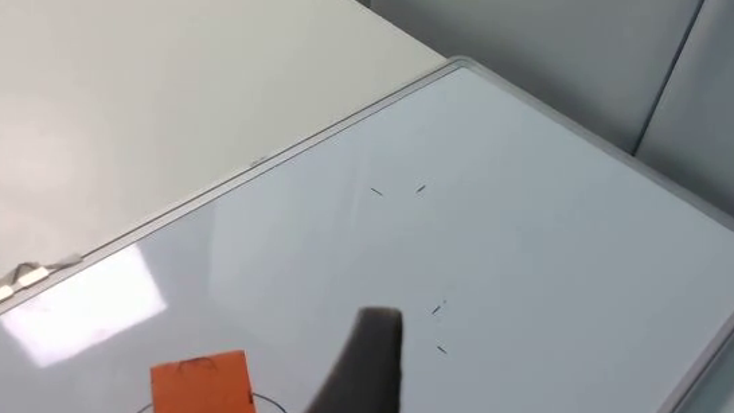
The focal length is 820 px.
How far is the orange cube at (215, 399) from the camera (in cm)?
42.2
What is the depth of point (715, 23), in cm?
73.7
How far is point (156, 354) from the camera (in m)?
0.57
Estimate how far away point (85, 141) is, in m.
0.73
